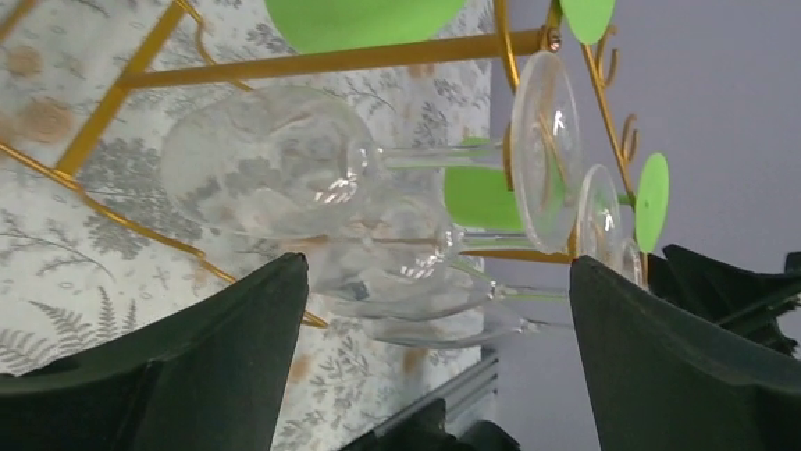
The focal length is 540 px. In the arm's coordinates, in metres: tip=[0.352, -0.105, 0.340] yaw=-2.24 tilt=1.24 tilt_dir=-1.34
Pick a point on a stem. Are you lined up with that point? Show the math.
Stem: pixel (487, 155)
Spot straight below the gripper: left of the picture
Error right in the picture ≈ 0.045 m
Error up in the picture ≈ 0.029 m
Picture right, in the arm's axes = (cos(yaw), sin(yaw)) = (cos(-2.24), sin(-2.24)) = (-0.620, -0.784)
Picture up, in the arm's axes = (-sin(yaw), cos(yaw)) = (0.784, -0.620)
Move = error right * picture right + error up * picture up = 0.045 * (-0.620, -0.784) + 0.029 * (0.784, -0.620) = (-0.005, -0.053) m
Goal = tip + move = (0.352, -0.105) + (-0.005, -0.053) = (0.347, -0.158) m
Distance to move = sqrt((-0.005)^2 + (-0.053)^2) = 0.053 m
Lined up (within 0.02 m)? 0.053 >= 0.02, so no
